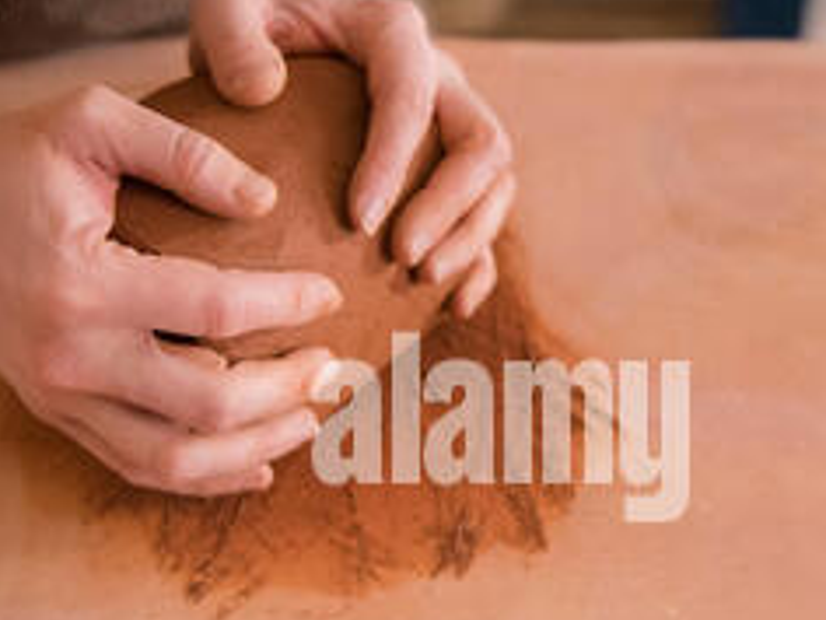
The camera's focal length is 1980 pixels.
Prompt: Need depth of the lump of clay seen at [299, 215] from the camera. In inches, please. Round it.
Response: Looks like 29 inches.

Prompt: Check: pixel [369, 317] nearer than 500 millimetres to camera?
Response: No.

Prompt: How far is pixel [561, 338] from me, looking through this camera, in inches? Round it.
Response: It's 33 inches away.

